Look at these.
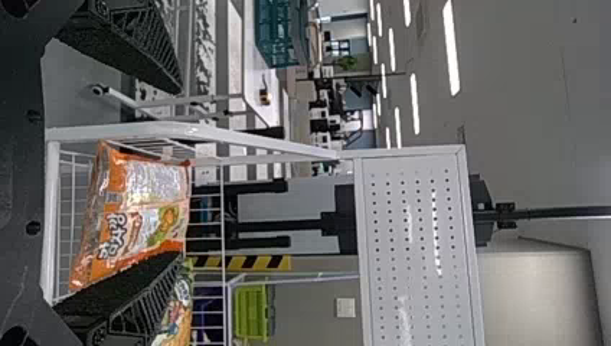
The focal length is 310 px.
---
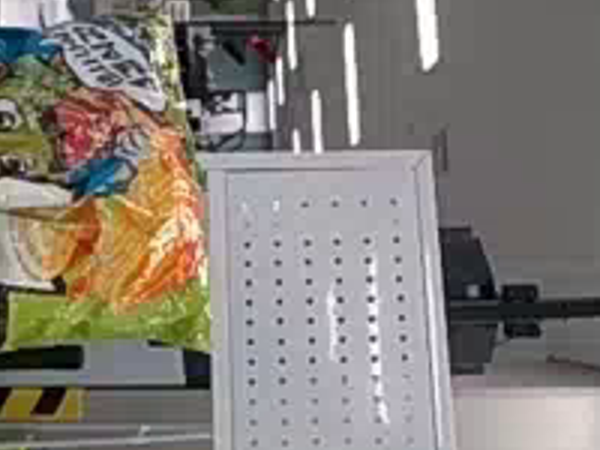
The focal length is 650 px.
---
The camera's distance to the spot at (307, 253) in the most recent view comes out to 0.57 m.
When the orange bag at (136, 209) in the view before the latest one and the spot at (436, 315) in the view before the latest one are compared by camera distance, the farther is the spot at (436, 315) in the view before the latest one.
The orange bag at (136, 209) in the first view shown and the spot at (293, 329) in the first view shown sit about 2.05 m from each other.
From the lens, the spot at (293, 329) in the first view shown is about 2.18 m away.
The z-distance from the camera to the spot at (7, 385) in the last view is 2.10 m.
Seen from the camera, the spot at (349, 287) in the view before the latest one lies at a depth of 2.15 m.
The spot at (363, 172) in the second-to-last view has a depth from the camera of 0.56 m.
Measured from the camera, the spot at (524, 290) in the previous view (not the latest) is 1.99 m away.
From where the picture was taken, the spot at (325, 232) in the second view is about 0.58 m away.
